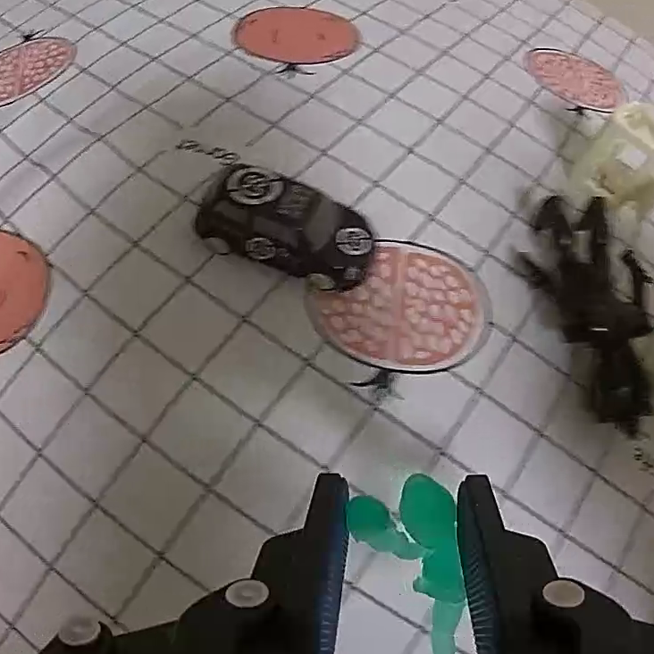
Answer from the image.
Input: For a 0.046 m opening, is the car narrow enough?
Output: yes
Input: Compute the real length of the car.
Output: 0.07 m
